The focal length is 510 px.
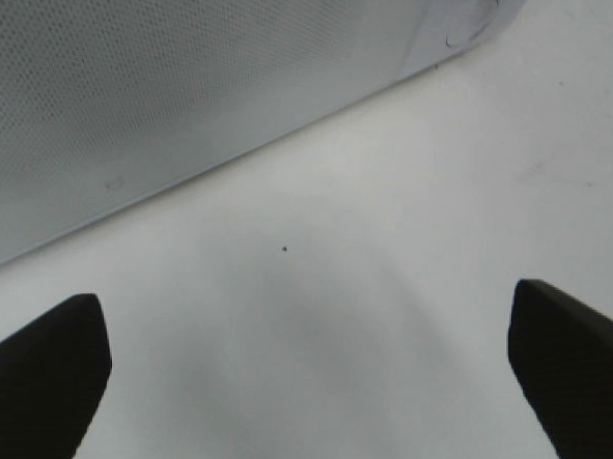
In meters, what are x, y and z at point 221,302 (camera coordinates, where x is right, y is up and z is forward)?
(-0.044, -0.037, 0.267)

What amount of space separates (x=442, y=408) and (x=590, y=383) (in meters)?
0.18

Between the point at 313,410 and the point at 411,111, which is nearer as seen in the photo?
the point at 313,410

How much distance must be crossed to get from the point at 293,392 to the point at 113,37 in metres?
0.18

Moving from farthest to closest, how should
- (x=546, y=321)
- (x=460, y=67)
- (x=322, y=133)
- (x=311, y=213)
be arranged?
(x=460, y=67)
(x=322, y=133)
(x=311, y=213)
(x=546, y=321)

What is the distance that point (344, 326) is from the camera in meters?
0.27

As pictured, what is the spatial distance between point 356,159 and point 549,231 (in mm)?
119

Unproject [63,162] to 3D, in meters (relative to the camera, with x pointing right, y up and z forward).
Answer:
(-0.101, 0.028, 0.214)

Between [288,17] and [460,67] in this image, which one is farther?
[460,67]

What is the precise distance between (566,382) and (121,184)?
21.2 cm

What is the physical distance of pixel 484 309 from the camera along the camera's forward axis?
0.28 m

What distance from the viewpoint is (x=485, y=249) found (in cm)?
29.0

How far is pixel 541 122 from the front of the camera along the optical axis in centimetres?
32.5

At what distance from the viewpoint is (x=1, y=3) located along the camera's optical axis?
0.464 ft

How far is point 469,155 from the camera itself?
311 mm

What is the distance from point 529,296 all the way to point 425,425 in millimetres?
164

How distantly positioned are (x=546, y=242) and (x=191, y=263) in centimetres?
20.0

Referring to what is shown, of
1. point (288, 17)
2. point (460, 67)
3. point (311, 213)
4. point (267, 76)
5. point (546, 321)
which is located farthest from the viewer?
point (460, 67)

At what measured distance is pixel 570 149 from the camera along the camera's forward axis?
319 millimetres

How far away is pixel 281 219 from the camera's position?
0.29m

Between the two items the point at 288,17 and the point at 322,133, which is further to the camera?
the point at 322,133

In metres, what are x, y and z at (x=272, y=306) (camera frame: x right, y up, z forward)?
(-0.018, -0.040, 0.269)

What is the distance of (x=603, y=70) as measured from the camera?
344 millimetres
